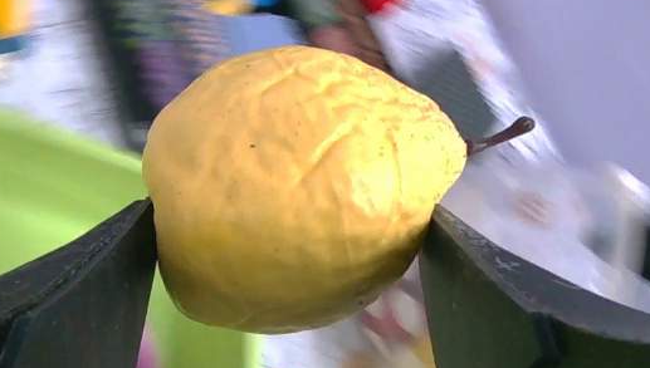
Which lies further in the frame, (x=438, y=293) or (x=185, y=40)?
(x=185, y=40)

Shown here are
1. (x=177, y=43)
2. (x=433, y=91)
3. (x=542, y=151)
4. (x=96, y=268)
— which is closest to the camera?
(x=96, y=268)

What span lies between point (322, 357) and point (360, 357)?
0.039m

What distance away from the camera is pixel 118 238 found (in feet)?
0.367

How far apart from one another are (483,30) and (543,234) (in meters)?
0.308

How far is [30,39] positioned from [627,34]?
2.325 feet

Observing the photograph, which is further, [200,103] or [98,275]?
[200,103]

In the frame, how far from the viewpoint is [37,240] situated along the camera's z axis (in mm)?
339

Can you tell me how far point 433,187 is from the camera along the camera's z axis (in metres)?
0.128

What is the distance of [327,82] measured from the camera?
0.125 metres

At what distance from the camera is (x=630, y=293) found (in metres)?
0.356

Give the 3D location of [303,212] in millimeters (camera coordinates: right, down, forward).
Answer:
(-5, 6, 111)

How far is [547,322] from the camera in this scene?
76 millimetres

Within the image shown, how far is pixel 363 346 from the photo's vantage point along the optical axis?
1.544ft

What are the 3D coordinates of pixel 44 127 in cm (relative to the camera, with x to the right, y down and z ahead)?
(-15.6, -3.1, 28.9)

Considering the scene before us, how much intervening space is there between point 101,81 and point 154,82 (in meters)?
0.052

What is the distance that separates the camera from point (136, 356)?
0.127 metres

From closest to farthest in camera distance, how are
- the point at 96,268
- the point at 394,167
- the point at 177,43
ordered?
the point at 96,268 → the point at 394,167 → the point at 177,43

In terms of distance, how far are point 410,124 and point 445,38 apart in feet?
2.107

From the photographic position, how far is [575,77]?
779mm

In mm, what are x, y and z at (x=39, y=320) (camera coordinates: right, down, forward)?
(-42, 20, 77)

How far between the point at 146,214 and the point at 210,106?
3.3 cm

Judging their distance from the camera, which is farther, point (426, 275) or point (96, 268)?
point (426, 275)
